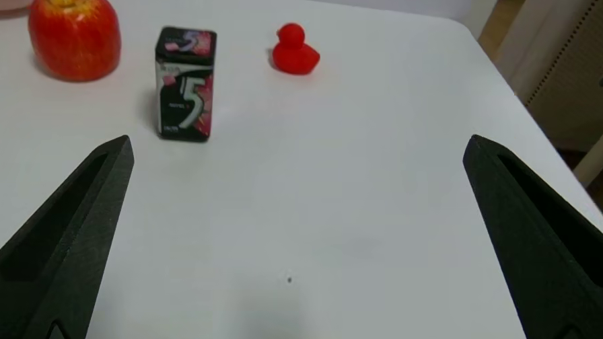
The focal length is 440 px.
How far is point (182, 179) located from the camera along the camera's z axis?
0.32 meters

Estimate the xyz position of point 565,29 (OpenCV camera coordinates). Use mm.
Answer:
(836, -447, 1466)

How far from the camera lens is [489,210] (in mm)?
110

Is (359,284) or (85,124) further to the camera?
(85,124)

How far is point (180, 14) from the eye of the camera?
515mm

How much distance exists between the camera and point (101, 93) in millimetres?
377

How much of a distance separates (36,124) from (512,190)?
353 mm

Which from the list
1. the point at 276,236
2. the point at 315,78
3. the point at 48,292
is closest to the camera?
the point at 48,292

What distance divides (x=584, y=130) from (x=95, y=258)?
1900 mm

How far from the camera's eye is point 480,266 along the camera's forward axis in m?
0.32

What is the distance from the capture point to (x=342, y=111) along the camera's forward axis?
0.42 metres

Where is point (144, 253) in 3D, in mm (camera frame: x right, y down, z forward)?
(-100, 53, 269)

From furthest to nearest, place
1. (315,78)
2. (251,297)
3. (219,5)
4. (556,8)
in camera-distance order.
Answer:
(556,8) > (219,5) > (315,78) > (251,297)

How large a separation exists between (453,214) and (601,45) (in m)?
1.40

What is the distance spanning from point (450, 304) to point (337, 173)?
4.99 inches

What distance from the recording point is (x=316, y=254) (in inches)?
11.61

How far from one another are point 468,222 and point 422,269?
6.6cm

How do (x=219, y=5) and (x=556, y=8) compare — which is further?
(x=556, y=8)

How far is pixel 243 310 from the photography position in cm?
25.5

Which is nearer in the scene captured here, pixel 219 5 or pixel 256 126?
pixel 256 126

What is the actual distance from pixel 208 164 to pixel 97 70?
147 millimetres

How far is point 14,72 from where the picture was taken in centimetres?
37.6

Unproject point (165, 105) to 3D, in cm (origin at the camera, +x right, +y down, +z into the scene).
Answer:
(-10.3, -4.9, 32.2)
